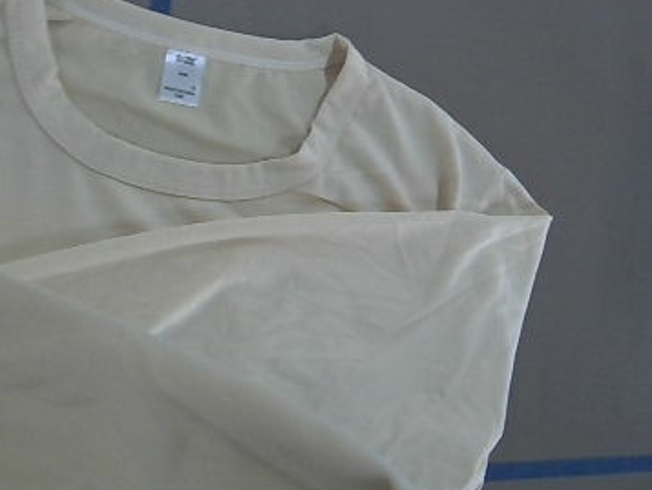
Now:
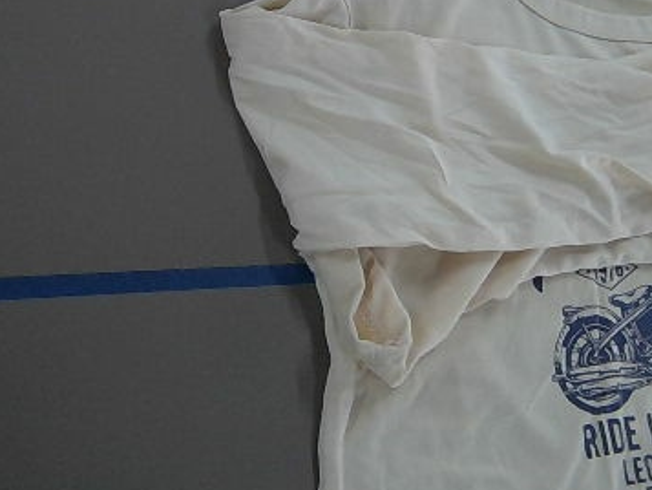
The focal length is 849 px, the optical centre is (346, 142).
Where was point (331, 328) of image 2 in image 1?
out of view
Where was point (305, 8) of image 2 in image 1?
out of view
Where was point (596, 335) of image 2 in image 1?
out of view
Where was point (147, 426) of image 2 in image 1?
out of view
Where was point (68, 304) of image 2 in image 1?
out of view
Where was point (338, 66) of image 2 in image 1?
out of view
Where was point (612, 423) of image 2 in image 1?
out of view
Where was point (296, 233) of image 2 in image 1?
out of view
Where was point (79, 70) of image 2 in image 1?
out of view
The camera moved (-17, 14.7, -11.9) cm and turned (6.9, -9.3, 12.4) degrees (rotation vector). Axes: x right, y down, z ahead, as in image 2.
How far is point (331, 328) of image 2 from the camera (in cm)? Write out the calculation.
Match in image 1: out of view, so can't triangulate
Depth by eye ~ 40.8 cm
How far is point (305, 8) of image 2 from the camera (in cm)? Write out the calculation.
Match in image 1: out of view, so can't triangulate
Depth by eye ~ 45.5 cm
